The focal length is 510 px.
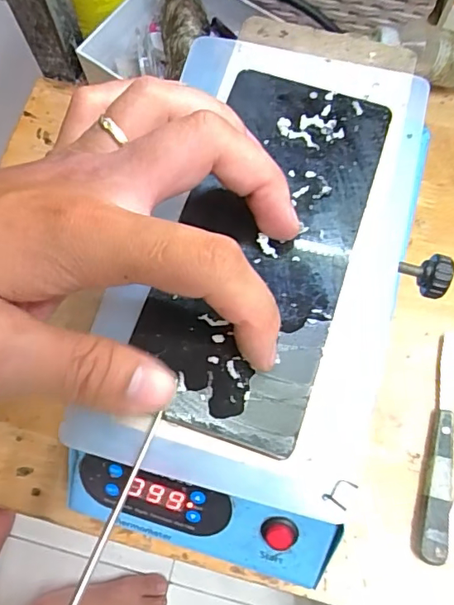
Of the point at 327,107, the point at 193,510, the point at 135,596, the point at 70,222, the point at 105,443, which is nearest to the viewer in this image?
the point at 70,222

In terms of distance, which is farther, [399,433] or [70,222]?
[399,433]

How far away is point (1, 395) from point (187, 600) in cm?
90.8

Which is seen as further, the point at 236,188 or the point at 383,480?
the point at 383,480

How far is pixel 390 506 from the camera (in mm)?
299

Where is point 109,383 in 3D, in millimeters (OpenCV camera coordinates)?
(-39, 27, 168)

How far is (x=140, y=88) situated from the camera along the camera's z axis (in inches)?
7.19

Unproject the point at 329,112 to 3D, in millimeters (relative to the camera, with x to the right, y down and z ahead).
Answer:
(43, -79, 212)

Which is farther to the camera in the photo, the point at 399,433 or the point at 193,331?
the point at 399,433

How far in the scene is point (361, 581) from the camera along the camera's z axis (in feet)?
0.944

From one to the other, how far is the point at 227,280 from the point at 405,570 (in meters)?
0.232

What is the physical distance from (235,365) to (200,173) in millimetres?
69

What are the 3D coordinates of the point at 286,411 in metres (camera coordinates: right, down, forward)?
(0.021, 0.039, 0.181)

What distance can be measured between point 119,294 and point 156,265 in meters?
0.048

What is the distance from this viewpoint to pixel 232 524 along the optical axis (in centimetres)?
24.4

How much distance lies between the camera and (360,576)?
11.35 inches

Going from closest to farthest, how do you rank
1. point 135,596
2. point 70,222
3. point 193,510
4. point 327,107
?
1. point 70,222
2. point 327,107
3. point 193,510
4. point 135,596

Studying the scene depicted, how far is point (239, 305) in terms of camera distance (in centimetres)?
15.9

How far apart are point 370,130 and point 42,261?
14.2 cm

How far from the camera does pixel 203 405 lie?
18.1 cm

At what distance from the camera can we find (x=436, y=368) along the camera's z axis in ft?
1.046

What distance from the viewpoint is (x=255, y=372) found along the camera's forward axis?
18.4cm

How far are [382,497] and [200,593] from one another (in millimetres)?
748
